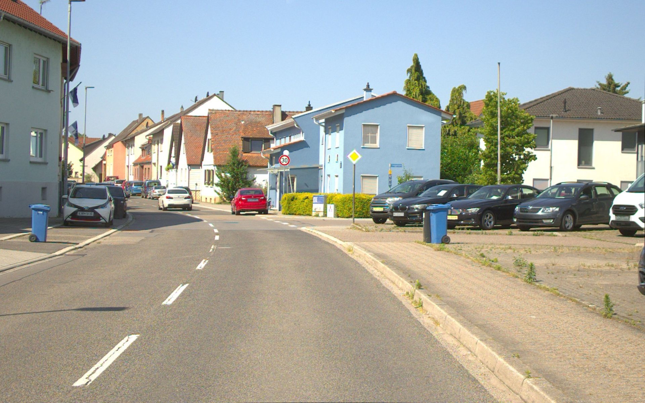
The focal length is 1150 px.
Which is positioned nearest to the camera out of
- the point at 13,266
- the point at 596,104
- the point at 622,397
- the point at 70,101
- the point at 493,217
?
the point at 622,397

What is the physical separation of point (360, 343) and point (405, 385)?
8.04 ft

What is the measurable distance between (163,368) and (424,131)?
5404 centimetres

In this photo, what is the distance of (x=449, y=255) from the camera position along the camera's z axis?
71.9 ft

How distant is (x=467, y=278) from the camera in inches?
670

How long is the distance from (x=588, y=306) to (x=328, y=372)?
4936 millimetres

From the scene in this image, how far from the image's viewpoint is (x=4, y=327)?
39.8 feet

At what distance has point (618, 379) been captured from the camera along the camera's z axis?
8.45m

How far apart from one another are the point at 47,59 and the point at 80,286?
30187 millimetres

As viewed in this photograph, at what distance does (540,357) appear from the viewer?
9.39m

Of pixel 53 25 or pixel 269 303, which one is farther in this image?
pixel 53 25

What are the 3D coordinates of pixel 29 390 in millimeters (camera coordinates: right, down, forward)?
(-2135, 1409, 8445)

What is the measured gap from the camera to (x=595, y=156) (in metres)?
64.6

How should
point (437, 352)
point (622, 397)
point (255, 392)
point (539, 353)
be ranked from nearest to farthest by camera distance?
point (622, 397), point (255, 392), point (539, 353), point (437, 352)

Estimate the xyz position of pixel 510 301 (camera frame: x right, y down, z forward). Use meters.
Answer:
(2.26, 1.24, 13.72)

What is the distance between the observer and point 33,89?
4304 centimetres

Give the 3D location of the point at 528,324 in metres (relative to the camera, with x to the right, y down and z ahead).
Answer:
(2.08, 1.26, 11.48)

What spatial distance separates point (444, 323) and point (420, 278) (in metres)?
4.33

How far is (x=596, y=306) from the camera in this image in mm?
13160

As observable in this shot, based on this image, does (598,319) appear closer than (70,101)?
Yes

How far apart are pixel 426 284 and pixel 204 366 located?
6.56 m

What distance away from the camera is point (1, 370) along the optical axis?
945cm

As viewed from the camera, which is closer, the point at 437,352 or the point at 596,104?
the point at 437,352
